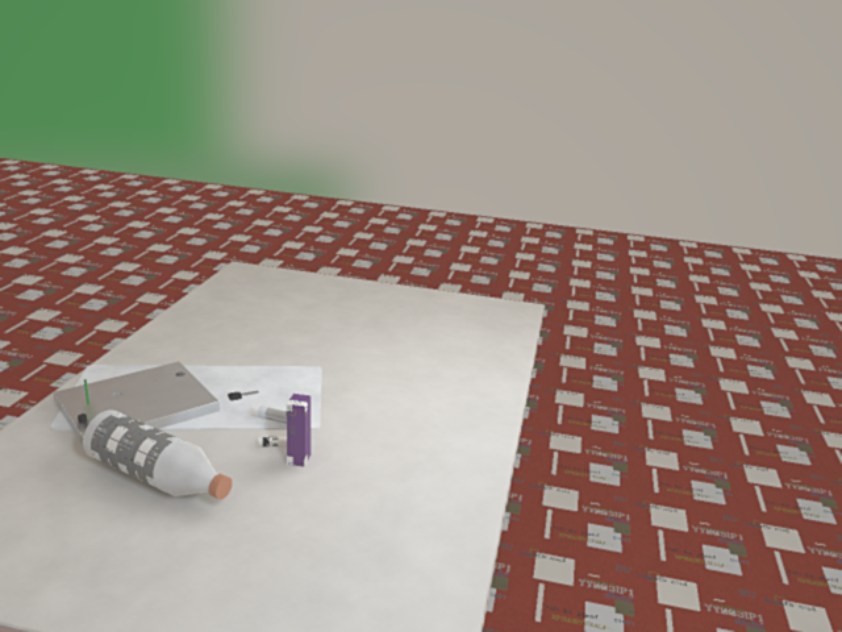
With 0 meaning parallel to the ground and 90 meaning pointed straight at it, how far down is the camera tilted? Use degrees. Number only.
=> 24
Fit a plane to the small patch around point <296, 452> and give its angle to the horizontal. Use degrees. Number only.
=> 90
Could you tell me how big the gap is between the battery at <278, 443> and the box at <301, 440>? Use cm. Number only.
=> 1.3
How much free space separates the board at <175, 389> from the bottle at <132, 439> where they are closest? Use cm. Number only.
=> 1.0
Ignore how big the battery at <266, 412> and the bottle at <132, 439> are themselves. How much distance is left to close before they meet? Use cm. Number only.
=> 15.5
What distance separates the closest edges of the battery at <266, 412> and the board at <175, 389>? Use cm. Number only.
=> 5.4
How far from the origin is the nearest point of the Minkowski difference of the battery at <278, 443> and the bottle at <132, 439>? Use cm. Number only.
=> 10.1
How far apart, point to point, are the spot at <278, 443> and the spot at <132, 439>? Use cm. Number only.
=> 20.6
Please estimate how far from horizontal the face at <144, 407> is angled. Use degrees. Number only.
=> 0
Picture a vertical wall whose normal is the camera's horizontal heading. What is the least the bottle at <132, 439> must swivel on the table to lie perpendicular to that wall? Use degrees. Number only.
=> 62
